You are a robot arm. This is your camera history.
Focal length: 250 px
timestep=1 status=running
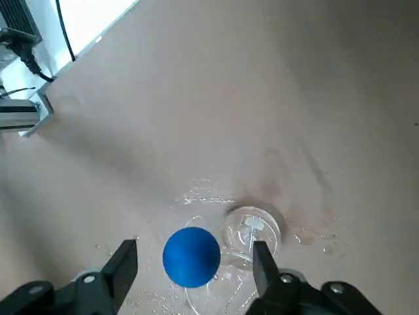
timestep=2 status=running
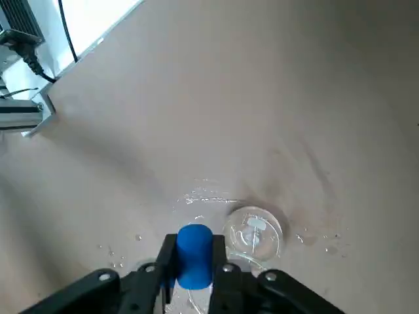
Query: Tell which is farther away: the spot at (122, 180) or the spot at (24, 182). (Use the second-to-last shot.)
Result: spot at (24, 182)
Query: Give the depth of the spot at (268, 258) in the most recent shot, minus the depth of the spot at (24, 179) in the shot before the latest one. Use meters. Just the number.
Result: -0.108
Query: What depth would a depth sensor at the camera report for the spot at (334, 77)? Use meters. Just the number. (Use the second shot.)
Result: 0.284
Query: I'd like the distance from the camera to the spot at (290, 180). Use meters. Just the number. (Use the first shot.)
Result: 0.319
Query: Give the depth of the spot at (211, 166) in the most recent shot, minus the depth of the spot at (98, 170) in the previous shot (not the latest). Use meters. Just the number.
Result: -0.056
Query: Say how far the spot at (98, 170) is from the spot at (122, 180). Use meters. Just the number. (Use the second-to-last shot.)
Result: 0.046
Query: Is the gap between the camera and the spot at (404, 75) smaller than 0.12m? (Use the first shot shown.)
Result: no
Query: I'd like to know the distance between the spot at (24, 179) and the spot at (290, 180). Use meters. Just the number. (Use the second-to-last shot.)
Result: 0.456
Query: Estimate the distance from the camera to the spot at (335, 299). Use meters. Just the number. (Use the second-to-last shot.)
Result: 0.089
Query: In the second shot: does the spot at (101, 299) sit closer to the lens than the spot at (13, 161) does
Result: yes
